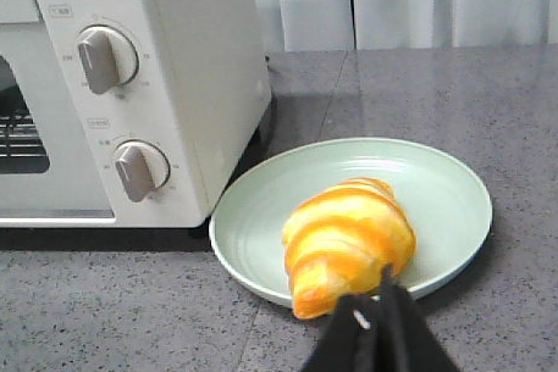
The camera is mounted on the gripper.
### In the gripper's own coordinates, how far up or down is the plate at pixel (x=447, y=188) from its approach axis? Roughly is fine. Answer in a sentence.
The up/down move of the end effector in its own frame that lines it up with the plate at pixel (x=447, y=188) is 10 cm down.

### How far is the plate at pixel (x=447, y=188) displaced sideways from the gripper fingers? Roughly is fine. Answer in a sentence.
Centering the tool tip on the plate at pixel (x=447, y=188) calls for a sideways translation of 6 cm to the right.

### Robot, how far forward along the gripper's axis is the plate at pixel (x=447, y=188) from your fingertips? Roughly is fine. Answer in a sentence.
Along the tool axis, the plate at pixel (x=447, y=188) sits beyond the tool tip by 33 cm.

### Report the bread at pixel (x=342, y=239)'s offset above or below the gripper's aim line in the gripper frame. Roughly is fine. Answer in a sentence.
The TCP, moving up or down in the end effector's frame to center on the bread at pixel (x=342, y=239), needs to go 8 cm down.

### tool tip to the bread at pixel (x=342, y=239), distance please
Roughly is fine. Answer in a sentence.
The bread at pixel (x=342, y=239) lies roughly 22 cm from the fingertips.

